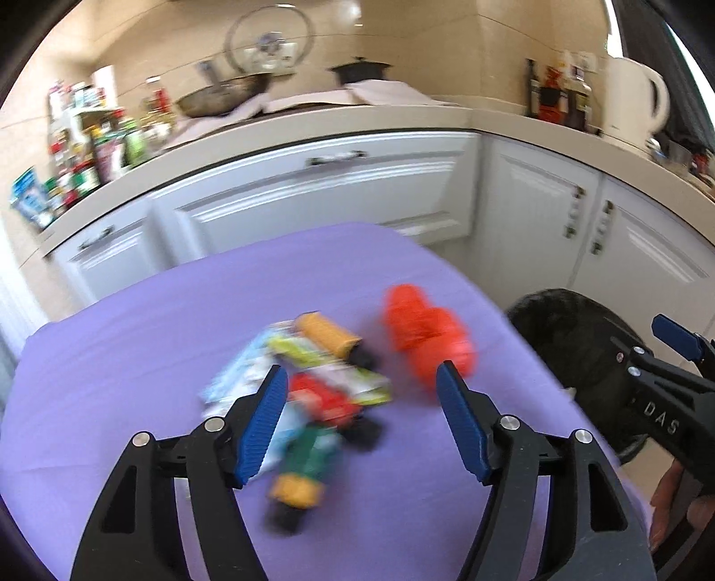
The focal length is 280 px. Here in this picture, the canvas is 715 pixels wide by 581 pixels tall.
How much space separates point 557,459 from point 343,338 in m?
0.16

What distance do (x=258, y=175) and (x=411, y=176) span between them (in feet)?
1.13

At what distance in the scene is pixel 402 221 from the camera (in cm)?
66.3

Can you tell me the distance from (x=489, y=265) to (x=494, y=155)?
1.089 feet

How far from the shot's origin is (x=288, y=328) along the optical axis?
22.8 cm

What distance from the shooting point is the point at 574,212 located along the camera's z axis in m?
0.41

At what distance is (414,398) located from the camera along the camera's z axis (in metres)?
0.18

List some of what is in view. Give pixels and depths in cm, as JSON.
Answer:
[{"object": "crumpled red plastic bag", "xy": [424, 331], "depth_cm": 17.9}, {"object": "red wrapper", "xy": [321, 398], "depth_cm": 16.2}, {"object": "purple-covered tabletop", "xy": [134, 349], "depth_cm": 22.6}, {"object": "yellow-green packet", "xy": [308, 353], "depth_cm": 19.4}]

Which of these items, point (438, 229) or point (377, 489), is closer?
point (377, 489)

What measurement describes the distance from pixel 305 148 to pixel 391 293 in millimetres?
417

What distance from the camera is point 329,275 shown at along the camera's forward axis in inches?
11.71

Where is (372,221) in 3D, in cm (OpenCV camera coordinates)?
(2.7, -18.6, 63.1)

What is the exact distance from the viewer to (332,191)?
21.67 inches

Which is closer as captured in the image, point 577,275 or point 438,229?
point 577,275

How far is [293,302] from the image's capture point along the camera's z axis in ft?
0.88

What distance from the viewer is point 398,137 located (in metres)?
0.52

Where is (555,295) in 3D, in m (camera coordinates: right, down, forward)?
(0.301, -0.007, 0.347)

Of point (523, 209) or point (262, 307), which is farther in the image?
point (523, 209)
